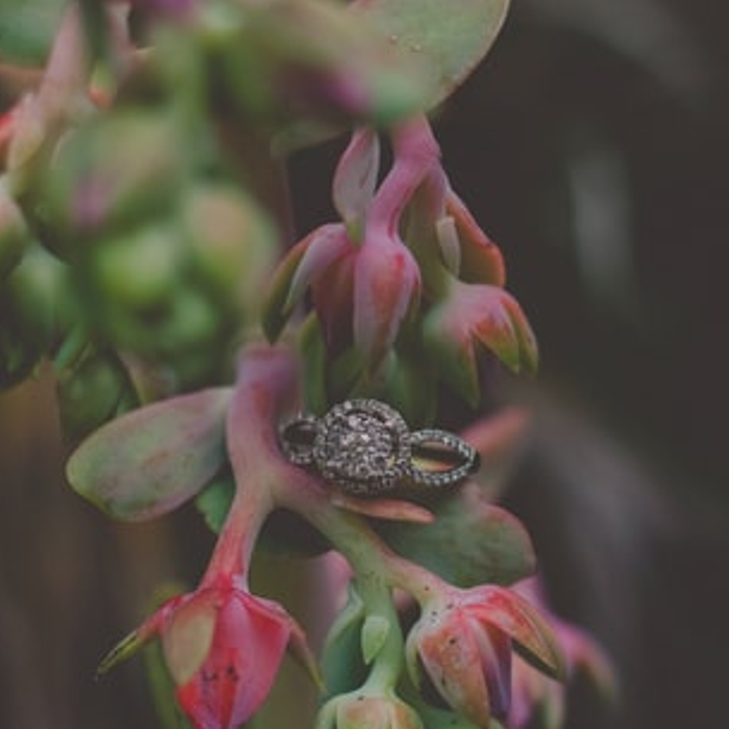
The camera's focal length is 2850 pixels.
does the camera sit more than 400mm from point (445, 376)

no

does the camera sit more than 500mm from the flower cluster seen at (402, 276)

no

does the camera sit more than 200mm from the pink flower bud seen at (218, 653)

yes

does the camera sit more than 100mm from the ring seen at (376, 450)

yes

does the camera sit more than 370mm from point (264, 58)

no

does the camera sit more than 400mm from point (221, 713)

no

